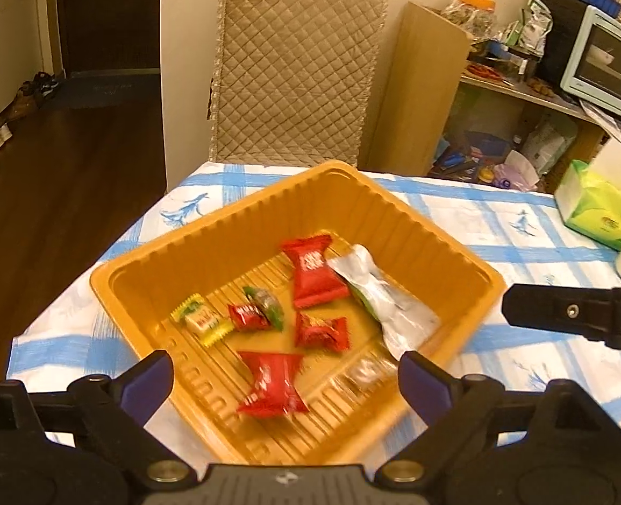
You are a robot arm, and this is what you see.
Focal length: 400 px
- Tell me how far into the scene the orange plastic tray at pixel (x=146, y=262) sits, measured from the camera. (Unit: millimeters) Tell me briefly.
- Estimated at 282 millimeters.
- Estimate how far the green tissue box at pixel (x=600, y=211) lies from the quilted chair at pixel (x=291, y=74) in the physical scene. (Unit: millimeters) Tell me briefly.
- My estimate is 800 millimeters.
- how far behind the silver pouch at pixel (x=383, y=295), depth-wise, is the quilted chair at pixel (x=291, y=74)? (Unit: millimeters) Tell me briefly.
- by 633 millimeters
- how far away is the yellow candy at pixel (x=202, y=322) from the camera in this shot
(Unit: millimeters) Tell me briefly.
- Somewhere near 307 millimeters.
